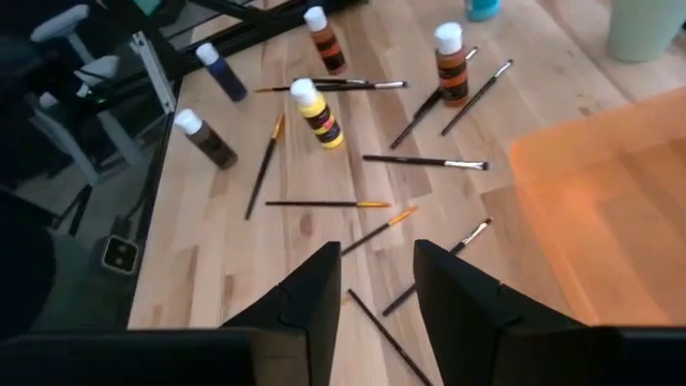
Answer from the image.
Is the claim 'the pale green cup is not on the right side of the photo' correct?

no

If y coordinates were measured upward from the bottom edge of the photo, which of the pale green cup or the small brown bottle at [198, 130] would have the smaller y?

the small brown bottle

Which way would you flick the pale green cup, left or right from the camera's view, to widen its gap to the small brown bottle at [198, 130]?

right

